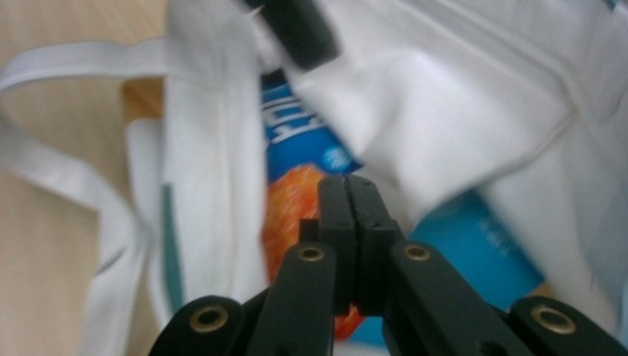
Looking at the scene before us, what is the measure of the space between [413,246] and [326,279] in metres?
0.022

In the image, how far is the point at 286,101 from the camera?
204mm

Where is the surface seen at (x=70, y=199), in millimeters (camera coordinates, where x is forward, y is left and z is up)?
(236, 180, -16)

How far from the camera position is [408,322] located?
2.46 inches

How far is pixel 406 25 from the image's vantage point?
0.664 feet

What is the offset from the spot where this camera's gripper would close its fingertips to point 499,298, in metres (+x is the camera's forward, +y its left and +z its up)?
(0.001, -0.057, -0.036)

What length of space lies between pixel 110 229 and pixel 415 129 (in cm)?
21.3

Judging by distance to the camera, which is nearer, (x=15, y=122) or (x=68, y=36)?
(x=15, y=122)

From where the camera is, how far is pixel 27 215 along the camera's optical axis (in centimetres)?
22.8

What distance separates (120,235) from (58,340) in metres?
0.068

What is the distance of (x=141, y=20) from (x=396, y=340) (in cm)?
38.9

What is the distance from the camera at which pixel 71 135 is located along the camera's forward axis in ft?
0.862

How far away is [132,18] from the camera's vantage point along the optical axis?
33.7cm

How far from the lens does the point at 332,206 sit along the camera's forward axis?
91 mm

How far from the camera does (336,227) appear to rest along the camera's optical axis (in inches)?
3.11

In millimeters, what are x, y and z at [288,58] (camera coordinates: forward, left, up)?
(163, 13, 60)

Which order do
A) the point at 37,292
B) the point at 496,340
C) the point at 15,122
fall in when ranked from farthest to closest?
the point at 15,122
the point at 37,292
the point at 496,340

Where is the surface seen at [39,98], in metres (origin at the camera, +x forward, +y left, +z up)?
(0.278, 0.239, 0.069)

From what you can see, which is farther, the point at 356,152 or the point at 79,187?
the point at 79,187

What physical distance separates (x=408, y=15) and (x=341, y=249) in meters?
0.180

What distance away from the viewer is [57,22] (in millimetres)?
326

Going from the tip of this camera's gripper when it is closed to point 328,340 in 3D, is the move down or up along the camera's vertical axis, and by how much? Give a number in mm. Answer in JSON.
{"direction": "down", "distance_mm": 18}

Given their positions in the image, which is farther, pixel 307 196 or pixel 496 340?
pixel 307 196

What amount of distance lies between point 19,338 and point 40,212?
0.083m

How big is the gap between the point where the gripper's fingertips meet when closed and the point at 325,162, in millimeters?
61

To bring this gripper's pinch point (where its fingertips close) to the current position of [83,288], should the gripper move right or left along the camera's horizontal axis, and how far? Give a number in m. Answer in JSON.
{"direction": "left", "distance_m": 0.159}

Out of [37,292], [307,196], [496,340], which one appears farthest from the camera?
[37,292]
